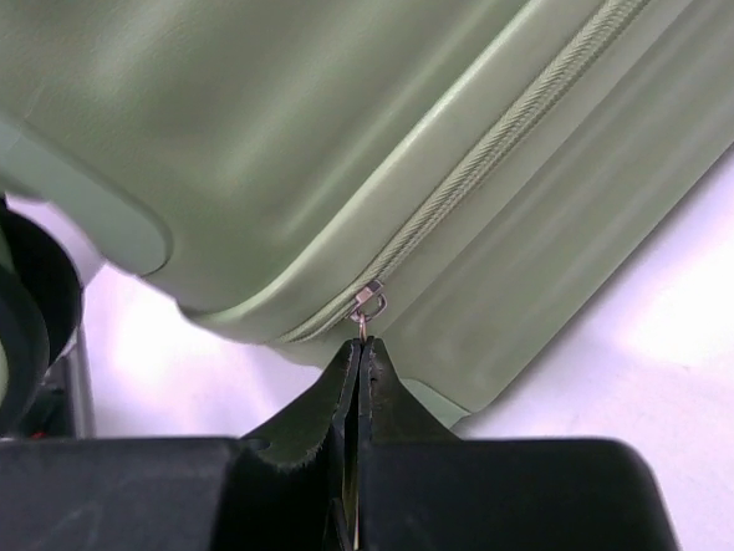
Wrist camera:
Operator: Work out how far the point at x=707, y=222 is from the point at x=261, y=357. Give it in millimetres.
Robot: It's about 286 mm.
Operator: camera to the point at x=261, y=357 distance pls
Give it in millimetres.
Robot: Close to 364 mm.
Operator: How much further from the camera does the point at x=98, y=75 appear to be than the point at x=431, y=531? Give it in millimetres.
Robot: The point at x=98, y=75 is farther by 73 mm.
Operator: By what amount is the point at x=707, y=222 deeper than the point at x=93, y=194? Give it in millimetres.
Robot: My estimate is 98 mm.
